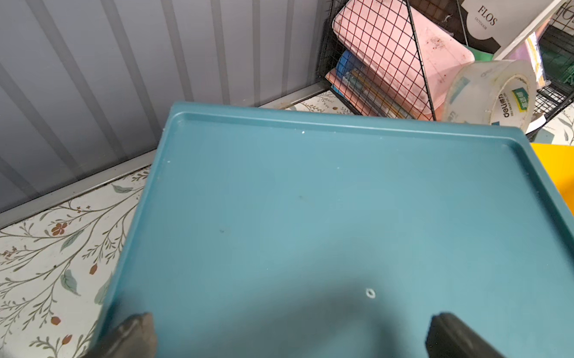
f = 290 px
### Depth to the spot at pixel (235,326), please.
I'd say 10.4 cm.

### Looking at this photo, is the spot at pixel (0,19) or the spot at pixel (465,219) farther from where the picture was taken?
My answer is the spot at pixel (0,19).

### Distance of the spot at pixel (271,173) relative to the spot at pixel (491,32)?
Looks like 35.6 cm.

### Please verify whether the lens is less than 20 cm from the spot at pixel (491,32).
No

